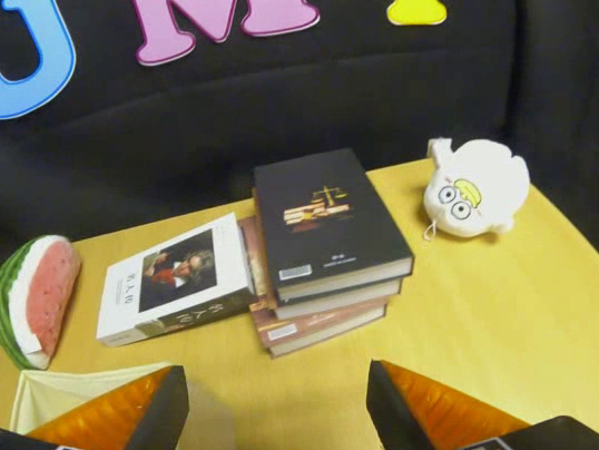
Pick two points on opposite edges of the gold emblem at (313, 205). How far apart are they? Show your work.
True size ≈ 9.1 cm
Edge pixels: (283, 215), (345, 196)
Apparent size = √((345 − 283)² + (215 − 196)²) = 65 px
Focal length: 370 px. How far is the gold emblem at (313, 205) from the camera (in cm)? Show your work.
Distance from the camera = focal length × true size ÷ apparent size = 370 × 9.1 ÷ 65 = 51.8 cm
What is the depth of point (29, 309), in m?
0.475
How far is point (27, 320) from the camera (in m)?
0.462
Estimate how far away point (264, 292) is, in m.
0.480
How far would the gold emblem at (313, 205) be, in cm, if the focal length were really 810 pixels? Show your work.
Distance from the camera = focal length × true size ÷ apparent size = 810 × 9.1 ÷ 65 = 113.4 cm
